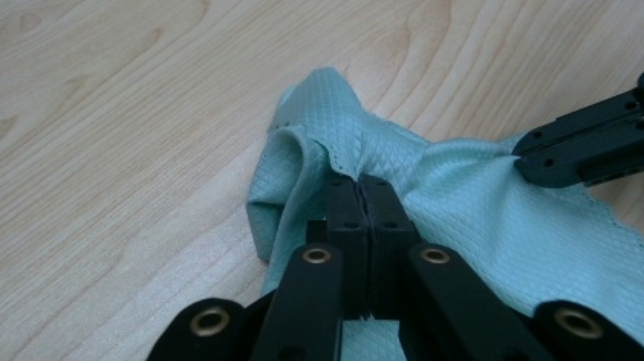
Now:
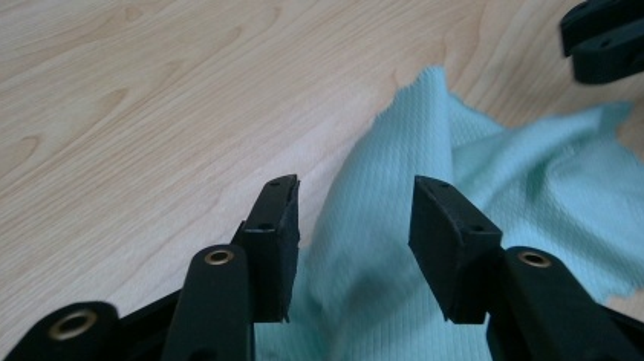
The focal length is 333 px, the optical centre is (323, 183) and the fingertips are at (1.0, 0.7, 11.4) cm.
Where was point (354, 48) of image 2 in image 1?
[297, 42]
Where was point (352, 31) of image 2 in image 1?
[296, 21]
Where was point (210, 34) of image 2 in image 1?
[122, 40]
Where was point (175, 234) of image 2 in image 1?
[65, 307]
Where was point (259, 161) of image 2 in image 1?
[176, 199]
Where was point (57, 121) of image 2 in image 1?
out of view
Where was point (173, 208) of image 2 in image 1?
[64, 271]
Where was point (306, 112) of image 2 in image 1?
[236, 130]
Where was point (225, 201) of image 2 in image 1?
[131, 256]
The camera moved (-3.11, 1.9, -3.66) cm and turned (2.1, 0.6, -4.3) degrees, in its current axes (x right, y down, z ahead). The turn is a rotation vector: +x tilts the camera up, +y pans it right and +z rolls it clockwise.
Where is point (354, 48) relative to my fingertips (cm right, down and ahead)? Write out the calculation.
Same point in image 1: (297, 42)
Lens distortion: small
With the camera's turn undone = (297, 42) rotated by (-2.1, -0.6, 4.3) degrees = (304, 54)
Parallax in x = 304 - 354 = -50 px
Pixels from centre = 304 - 323 = -19 px
Depth = (focal length * move right - pixels from centre * move ahead) / parallax = (333 * (-3.11) - (-19) * (-3.66)) / (-50) = (-1035.63 - 69.54) / (-50) = -1105.17 / (-50) = 22.1 cm
Right of the camera = (x - centre x) * depth / focal length = (354 - 323) * 22.1 / 333 = 2.1 cm
Down from the camera = (y - centre y) * depth / focal length = (48 - 183) * 22.1 / 333 = -9.0 cm
From the fingertips = (right, down, depth) - fingertips = (2.1, -9.0, 22.1) - (1.0, 0.7, 11.4) = (1.1, -9.7, 10.7) cm
Between the fingers? no
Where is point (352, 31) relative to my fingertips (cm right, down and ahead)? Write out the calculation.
Same point in image 1: (296, 21)
Lens distortion: small
With the camera's turn undone = (296, 21) rotated by (-2.1, -0.6, 4.3) degrees = (305, 34)
Parallax in x = 305 - 352 = -47 px
Pixels from centre = 305 - 323 = -18 px
Depth = (focal length * move right - pixels from centre * move ahead) / parallax = (333 * (-3.11) - (-18) * (-3.66)) / (-47) = (-1035.63 - 65.88) / (-47) = -1101.51 / (-47) = 23.4 cm
Right of the camera = (x - centre x) * depth / focal length = (352 - 323) * 23.4 / 333 = 2.0 cm
Down from the camera = (y - centre y) * depth / focal length = (31 - 183) * 23.4 / 333 = -10.7 cm
From the fingertips = (right, down, depth) - fingertips = (2.0, -10.7, 23.4) - (1.0, 0.7, 11.4) = (1.0, -11.4, 12.0) cm
Between the fingers? no
